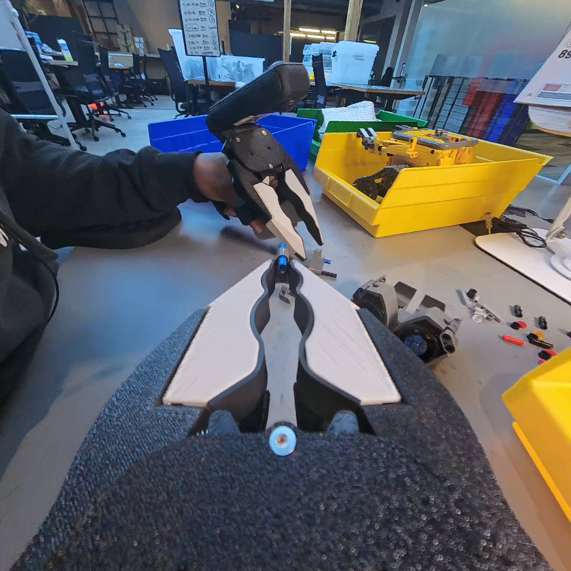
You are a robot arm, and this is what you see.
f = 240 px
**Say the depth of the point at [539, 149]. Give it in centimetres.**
356.7 cm

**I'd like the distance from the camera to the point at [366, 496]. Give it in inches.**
1.7 in

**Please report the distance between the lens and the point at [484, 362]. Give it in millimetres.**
209 mm

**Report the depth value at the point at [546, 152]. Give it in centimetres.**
350.8 cm

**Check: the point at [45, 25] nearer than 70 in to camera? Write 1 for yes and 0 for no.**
0

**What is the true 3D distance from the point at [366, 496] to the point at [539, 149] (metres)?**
5.557 m

